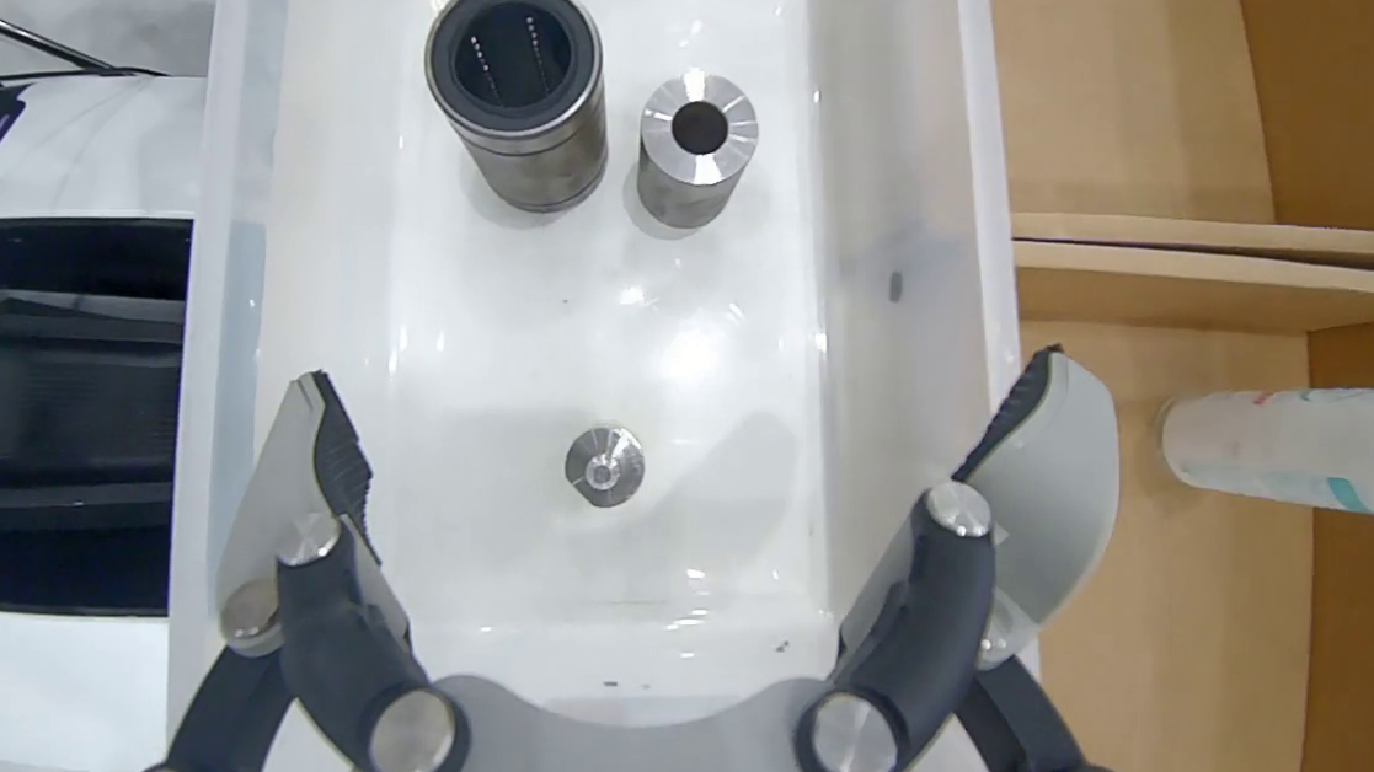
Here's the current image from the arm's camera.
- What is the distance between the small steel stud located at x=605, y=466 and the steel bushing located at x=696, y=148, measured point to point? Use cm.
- Estimated: 10.7cm.
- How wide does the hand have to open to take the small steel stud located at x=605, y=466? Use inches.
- Maybe 0.9in.
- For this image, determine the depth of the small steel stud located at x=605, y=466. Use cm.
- Its depth is about 17.9cm.
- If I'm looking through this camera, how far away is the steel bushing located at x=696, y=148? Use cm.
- About 19.5cm from the camera.
